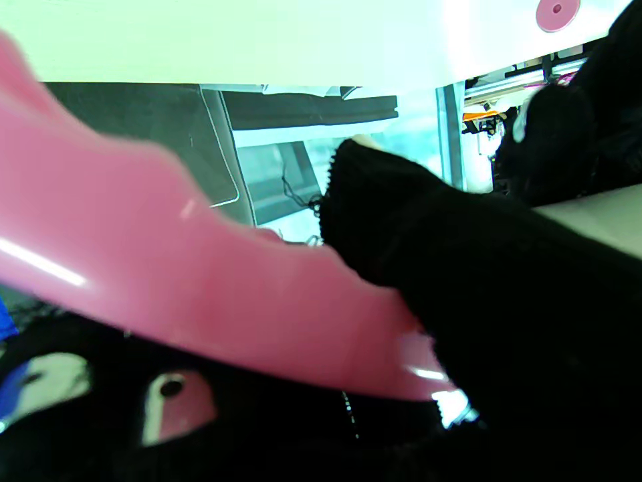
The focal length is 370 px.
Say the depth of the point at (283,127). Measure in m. Roughly 0.655 m
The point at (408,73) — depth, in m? Roughly 0.673 m
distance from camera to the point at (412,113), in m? Roughly 0.964 m
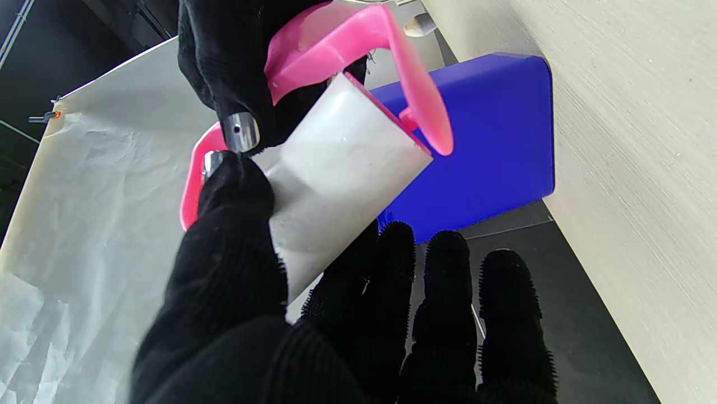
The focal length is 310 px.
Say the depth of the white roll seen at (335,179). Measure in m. Roughly 0.099 m
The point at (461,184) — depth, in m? Roughly 0.403 m
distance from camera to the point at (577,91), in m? Roughly 0.311 m
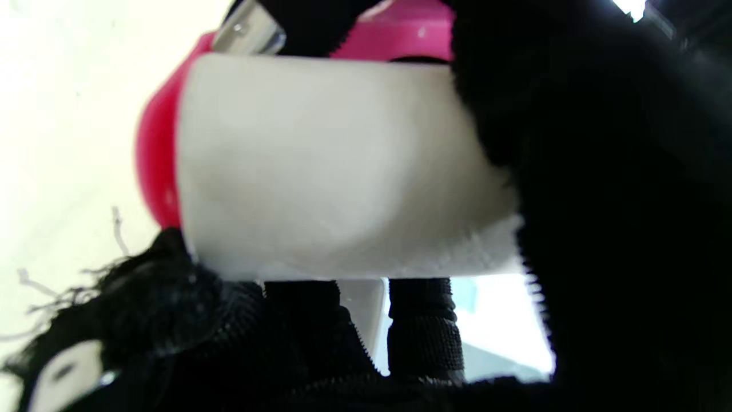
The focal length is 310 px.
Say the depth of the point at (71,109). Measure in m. Roughly 0.197 m
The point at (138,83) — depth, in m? Roughly 0.247 m
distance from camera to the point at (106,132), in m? Roughly 0.238 m
